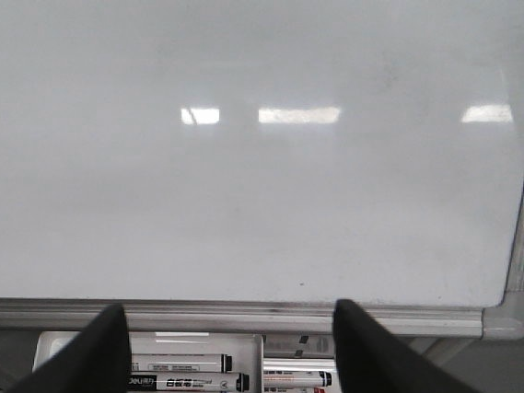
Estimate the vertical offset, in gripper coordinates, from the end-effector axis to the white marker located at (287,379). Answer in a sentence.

The up/down move of the end effector in its own frame that lines it up with the white marker located at (287,379) is 0.260 m down.

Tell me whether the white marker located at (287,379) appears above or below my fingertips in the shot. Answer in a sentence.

In the shot, the white marker located at (287,379) is below the fingertips.

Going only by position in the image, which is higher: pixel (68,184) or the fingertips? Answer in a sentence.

Pixel (68,184) is higher in the image.

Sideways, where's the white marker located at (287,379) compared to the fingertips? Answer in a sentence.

I need to move sideways to line up with the white marker located at (287,379), and the move is 0.061 m right.

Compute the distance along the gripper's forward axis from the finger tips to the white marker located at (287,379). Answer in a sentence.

The approach-axis offset between the TCP and the white marker located at (287,379) is 0.282 m.

